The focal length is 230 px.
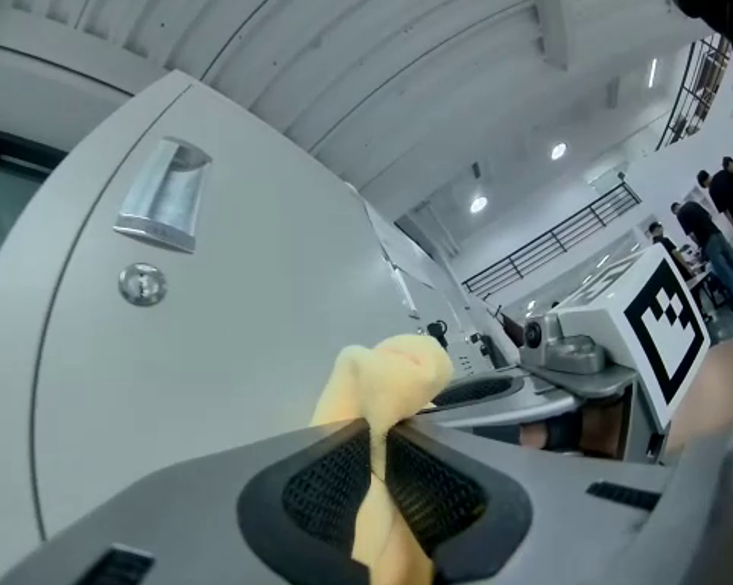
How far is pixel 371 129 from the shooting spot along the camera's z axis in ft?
4.182

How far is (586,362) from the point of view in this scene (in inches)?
3.31

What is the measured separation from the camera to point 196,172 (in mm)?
136

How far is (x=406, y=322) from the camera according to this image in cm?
28.7

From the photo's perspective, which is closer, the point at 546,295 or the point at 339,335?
the point at 339,335

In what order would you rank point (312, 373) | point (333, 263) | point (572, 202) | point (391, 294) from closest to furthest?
point (312, 373) < point (333, 263) < point (391, 294) < point (572, 202)

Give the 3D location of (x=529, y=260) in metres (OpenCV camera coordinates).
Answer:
(4.362, -0.911, 5.336)

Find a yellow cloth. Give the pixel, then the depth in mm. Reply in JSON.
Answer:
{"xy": [380, 379], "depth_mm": 95}

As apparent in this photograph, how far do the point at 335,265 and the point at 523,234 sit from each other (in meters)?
6.898

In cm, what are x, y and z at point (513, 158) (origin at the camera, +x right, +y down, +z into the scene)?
(336.1, -317.6, 439.2)

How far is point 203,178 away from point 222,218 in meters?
0.039

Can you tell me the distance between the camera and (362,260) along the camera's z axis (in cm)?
28.2

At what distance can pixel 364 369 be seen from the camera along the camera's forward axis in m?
0.100

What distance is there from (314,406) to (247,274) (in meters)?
0.088

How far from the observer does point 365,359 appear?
102mm

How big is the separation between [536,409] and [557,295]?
758.4 cm

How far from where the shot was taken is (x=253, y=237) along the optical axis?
153 millimetres

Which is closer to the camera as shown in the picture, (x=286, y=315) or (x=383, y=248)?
(x=286, y=315)
